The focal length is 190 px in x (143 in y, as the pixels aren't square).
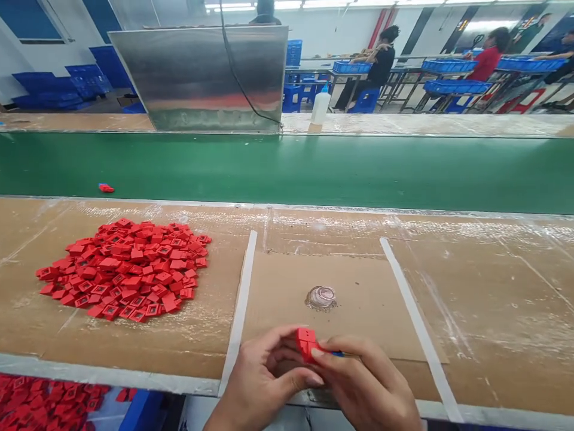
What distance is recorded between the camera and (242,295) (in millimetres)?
306

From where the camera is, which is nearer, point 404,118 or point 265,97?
point 265,97

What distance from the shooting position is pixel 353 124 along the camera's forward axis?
1.054m

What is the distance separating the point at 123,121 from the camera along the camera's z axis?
0.954 meters

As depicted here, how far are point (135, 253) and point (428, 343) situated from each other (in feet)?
1.565

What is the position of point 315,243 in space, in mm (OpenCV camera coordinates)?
(56, 78, 413)

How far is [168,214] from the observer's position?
44.0 centimetres

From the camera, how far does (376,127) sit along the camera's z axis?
1007mm

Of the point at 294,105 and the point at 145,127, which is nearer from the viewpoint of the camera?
the point at 145,127

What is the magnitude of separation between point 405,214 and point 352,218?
13.7 cm

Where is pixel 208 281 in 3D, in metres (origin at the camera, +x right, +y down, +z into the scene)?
(-0.141, 0.157, 0.318)

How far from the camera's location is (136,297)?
0.271m

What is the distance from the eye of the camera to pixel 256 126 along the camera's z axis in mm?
881

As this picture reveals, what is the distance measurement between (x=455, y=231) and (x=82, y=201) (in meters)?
0.946

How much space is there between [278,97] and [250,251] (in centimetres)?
81.4

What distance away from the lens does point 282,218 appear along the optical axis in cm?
45.7

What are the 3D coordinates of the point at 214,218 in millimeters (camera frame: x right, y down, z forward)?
(-177, 9, 439)

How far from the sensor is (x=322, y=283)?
34.1cm

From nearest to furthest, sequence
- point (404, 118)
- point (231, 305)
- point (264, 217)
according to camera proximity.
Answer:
point (231, 305)
point (264, 217)
point (404, 118)

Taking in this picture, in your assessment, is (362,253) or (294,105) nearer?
(362,253)

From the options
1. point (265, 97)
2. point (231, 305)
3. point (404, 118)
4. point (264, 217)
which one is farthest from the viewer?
point (404, 118)

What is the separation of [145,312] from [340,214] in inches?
18.04

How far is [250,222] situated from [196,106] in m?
0.780
